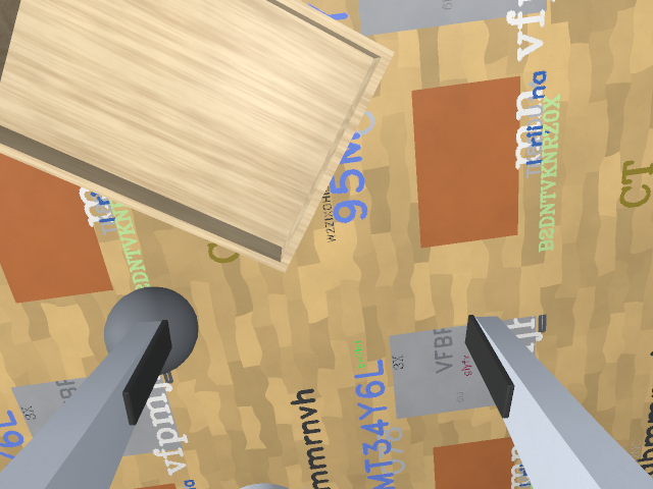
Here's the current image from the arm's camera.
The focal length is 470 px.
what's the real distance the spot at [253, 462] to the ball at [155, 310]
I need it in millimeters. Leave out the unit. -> 204
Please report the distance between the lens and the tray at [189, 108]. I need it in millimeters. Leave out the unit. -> 332
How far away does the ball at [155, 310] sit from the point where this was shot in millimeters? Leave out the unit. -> 332
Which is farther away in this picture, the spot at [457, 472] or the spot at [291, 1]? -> spot at [457, 472]
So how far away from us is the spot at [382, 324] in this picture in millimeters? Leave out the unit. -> 403
